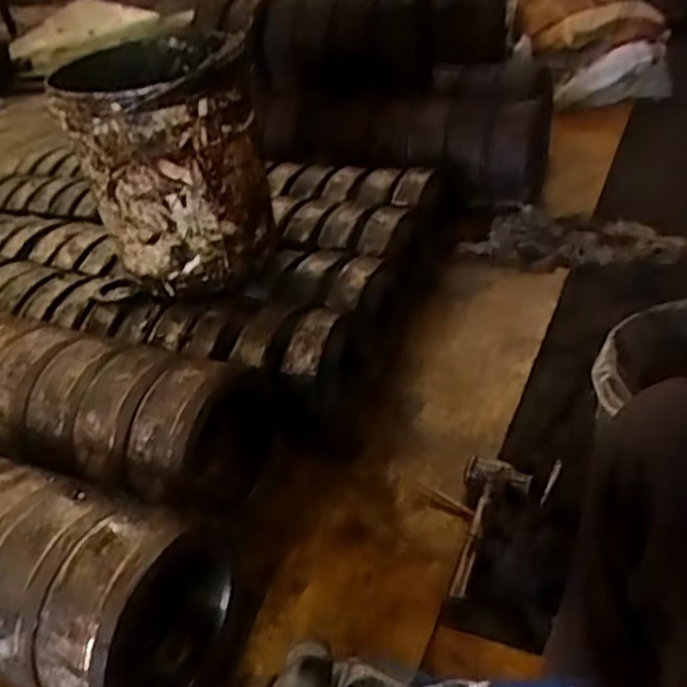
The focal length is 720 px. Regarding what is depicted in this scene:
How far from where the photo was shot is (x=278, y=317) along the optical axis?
3.723 ft

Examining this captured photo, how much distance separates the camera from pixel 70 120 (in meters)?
0.988

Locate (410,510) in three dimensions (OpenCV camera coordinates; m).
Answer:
(0.098, 0.241, 1.041)

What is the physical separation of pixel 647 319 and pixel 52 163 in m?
1.333

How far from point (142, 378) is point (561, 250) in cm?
96.0

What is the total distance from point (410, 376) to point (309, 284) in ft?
0.801

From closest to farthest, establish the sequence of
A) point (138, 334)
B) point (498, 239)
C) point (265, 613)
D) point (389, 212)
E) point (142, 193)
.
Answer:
1. point (265, 613)
2. point (142, 193)
3. point (138, 334)
4. point (389, 212)
5. point (498, 239)

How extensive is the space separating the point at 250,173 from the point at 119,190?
0.645 ft

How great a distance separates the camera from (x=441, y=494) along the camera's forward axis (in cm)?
103.9

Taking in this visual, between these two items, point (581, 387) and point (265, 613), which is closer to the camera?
point (265, 613)

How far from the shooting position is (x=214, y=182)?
1.072 metres

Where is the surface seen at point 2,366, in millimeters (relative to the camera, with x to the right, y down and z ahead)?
(-480, 33, 1013)

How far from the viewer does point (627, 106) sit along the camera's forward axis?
2030 millimetres

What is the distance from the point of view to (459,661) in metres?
0.847

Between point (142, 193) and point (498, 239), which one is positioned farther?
point (498, 239)

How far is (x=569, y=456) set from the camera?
3.584ft

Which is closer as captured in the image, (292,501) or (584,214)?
(292,501)

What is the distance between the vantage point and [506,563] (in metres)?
0.883

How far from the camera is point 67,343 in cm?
104.2

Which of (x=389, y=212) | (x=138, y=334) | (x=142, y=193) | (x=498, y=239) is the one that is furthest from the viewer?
(x=498, y=239)

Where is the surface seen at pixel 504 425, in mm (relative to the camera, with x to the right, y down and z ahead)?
(257, 130, 1150)

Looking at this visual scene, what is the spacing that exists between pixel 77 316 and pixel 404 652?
72.9cm

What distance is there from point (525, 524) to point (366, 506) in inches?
11.31
